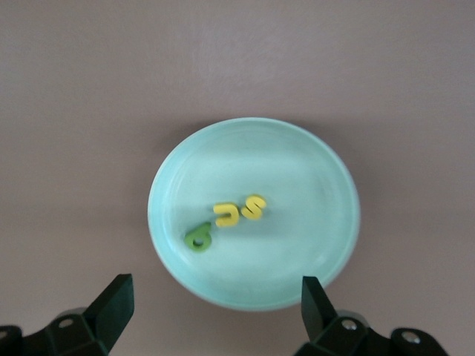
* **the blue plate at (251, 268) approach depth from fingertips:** 5.5in.
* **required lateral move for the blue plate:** Right.
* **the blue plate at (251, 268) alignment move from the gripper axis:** 1.0in to the right / 2.1in down.
